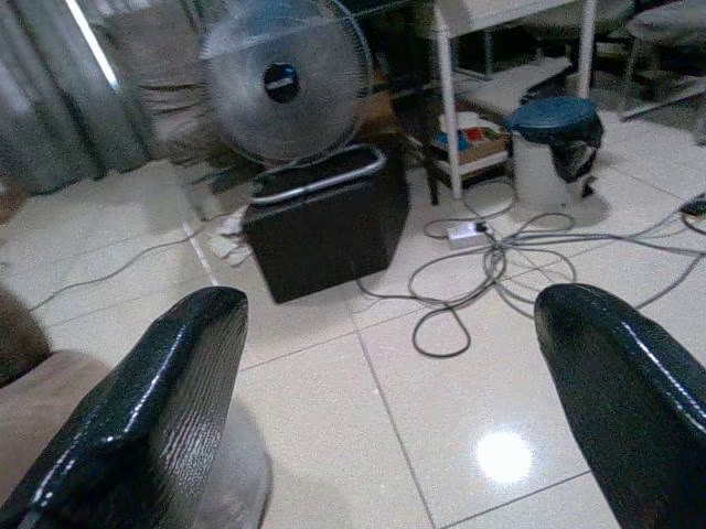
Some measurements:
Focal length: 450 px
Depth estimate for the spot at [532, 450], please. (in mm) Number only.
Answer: 849
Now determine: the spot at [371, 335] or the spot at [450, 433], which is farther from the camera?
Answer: spot at [371, 335]
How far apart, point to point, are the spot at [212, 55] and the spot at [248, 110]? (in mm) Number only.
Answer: 156
